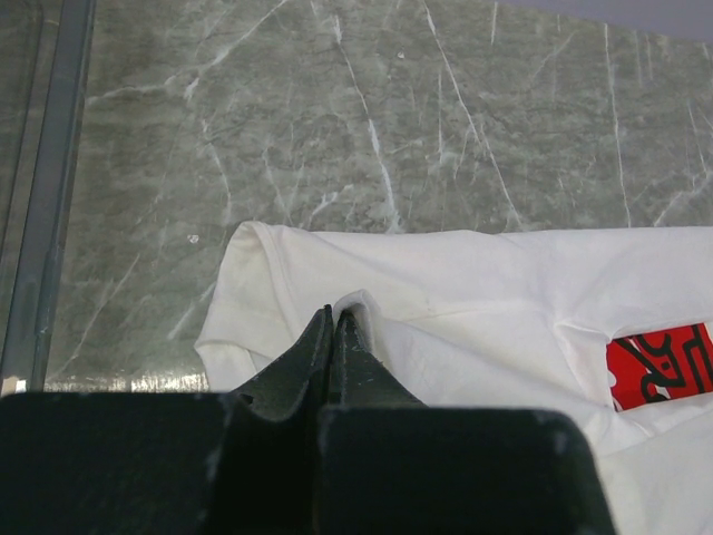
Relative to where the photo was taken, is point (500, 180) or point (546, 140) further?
point (546, 140)

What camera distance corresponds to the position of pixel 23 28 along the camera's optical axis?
297mm

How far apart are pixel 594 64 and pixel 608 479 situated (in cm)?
41.8

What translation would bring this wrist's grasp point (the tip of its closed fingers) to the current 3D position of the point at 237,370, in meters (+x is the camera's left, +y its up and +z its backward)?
(0.065, -0.043, -0.115)

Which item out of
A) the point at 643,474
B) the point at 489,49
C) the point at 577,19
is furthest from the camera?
the point at 577,19

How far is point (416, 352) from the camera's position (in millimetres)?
289

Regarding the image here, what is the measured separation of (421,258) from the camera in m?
0.32

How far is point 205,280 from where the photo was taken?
28.0 centimetres

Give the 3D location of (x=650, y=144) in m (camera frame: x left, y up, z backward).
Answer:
(-0.312, 0.133, -0.455)

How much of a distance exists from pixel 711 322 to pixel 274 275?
399 mm

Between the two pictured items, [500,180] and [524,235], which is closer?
[524,235]

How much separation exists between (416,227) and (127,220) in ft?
0.66

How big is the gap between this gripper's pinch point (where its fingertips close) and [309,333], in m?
0.03

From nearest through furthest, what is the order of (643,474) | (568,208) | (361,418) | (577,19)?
(361,418) → (643,474) → (568,208) → (577,19)

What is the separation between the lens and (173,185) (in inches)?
11.56

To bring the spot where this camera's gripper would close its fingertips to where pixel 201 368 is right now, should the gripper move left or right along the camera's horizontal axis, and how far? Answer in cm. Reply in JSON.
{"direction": "left", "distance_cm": 8.7}

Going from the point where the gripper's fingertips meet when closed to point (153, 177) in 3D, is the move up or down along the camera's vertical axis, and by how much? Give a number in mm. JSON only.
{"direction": "up", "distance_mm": 80}

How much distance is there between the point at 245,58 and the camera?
344 mm

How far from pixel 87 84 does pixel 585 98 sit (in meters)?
0.45

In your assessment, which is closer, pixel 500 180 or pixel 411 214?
pixel 411 214

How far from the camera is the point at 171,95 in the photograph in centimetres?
31.5

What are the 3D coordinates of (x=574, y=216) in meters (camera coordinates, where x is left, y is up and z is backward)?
(-0.197, 0.048, -0.390)

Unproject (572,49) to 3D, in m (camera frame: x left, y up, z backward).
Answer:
(-0.236, 0.240, -0.468)

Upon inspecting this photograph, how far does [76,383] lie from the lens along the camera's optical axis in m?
0.24

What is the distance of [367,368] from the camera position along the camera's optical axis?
9.5cm

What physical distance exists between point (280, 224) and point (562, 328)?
226mm

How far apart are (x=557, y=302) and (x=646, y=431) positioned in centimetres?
11.7
